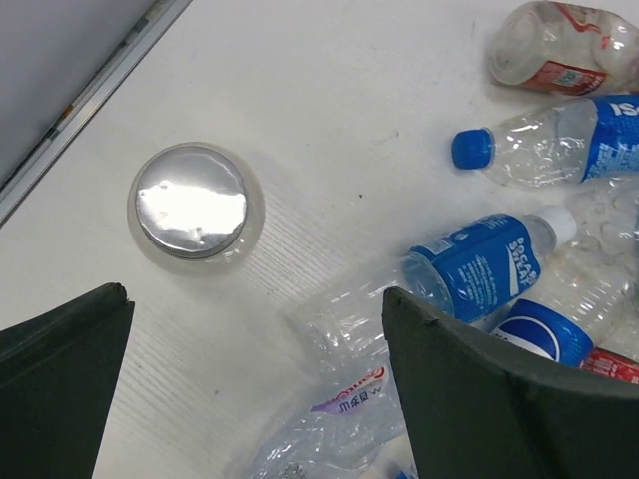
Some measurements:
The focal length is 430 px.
The approach-axis offset between the TCP and the bottle at (586, 139) is 18.4 cm.
To line the gripper up with the bottle at (586, 139), it needs to move 24.1 cm to the right.
The straight-line distance between the gripper tips and the blue label at (536, 328) is 23.7 cm.
